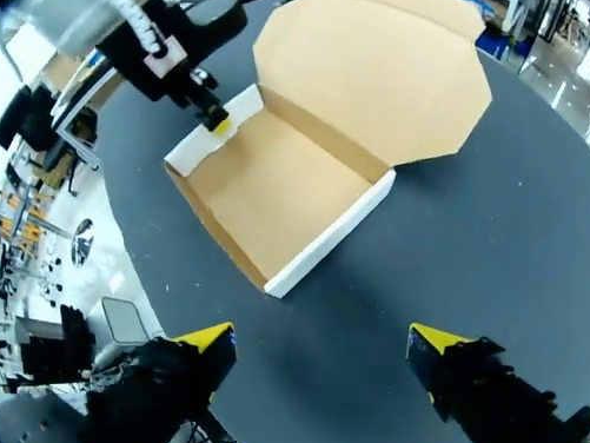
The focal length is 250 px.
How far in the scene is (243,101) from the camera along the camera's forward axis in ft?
0.93

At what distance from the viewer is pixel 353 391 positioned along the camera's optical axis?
0.17 m

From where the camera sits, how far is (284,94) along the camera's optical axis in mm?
248

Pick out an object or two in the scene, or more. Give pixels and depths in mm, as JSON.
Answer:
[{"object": "box", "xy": [280, 179], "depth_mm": 254}]

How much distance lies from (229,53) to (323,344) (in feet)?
1.65

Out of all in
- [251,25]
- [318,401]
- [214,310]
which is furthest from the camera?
[251,25]

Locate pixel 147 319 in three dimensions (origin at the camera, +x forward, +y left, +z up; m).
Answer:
(0.914, 0.680, -0.429)

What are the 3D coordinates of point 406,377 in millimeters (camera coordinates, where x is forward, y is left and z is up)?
(165, -93, -134)

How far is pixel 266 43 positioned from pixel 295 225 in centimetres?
22.4

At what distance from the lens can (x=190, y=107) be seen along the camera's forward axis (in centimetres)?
34.1

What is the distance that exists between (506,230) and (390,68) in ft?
0.66

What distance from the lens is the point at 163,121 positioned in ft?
1.13

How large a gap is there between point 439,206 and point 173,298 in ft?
0.95

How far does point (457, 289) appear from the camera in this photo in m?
0.18

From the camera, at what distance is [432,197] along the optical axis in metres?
0.22

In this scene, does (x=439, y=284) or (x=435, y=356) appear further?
(x=439, y=284)

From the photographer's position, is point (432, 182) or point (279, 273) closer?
point (279, 273)

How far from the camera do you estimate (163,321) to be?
225 millimetres
